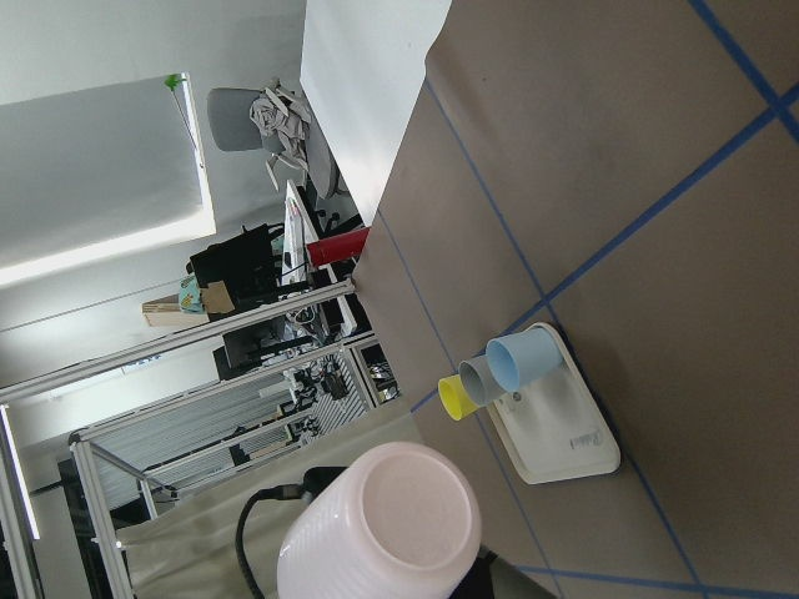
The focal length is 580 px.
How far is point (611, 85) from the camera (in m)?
0.58
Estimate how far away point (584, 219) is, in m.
0.67
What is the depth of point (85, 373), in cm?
139.9
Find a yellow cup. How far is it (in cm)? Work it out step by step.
Location: (458, 406)
Edge pixels: (443, 378), (466, 415)
Size in the image = √((466 - 443)² + (415 - 378)²) = 44 px
Real size ≈ 8.0 cm
Depth = focal length · real size / size in the image = 580 · 8.0 / 44 = 105.5 cm
